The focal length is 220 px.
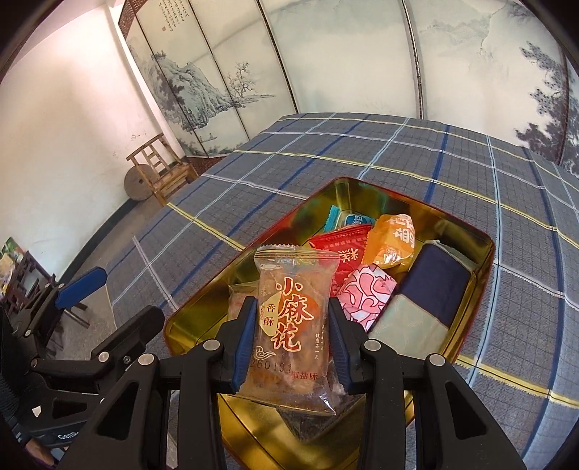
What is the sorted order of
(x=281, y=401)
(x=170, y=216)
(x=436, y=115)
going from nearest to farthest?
(x=281, y=401), (x=170, y=216), (x=436, y=115)

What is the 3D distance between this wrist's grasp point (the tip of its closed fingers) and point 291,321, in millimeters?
21

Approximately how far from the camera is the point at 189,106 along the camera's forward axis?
1204 mm

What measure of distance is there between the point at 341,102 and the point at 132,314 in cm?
83.6

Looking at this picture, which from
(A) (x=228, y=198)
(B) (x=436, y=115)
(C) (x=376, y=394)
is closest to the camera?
(C) (x=376, y=394)

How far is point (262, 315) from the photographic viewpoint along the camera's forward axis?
0.366ft

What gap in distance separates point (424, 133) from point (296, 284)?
0.450m

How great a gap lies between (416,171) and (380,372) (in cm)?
31.3

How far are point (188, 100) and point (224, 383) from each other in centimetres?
165.0

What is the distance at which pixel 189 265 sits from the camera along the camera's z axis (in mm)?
279

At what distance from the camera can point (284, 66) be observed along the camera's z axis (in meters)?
0.655

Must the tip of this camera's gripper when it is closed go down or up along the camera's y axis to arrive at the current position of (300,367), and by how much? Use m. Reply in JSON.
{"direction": "down", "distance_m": 0.023}

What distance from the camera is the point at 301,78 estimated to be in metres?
0.663

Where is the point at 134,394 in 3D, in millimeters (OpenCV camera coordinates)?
(-52, 50, 48)

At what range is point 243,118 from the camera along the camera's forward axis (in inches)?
42.90

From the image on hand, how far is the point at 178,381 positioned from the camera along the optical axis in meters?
0.062

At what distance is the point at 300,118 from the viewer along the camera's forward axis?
0.593 m

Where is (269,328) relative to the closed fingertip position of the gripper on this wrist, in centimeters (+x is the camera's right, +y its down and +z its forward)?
(-1.2, 0.6, -2.2)

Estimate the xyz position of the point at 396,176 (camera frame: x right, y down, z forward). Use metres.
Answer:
(0.152, -0.099, 0.285)

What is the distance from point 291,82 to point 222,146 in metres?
0.846

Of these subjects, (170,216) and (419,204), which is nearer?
(419,204)

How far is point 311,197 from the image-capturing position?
0.218 m

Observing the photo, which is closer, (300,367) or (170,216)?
(300,367)

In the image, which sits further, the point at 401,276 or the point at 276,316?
the point at 401,276

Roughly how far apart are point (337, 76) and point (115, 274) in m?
0.839

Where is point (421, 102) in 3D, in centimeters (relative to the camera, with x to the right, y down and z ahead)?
(39.5, -43.2, 48.0)

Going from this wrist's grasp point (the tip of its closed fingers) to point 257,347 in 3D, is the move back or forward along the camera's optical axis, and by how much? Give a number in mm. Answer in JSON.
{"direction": "back", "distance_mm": 27}
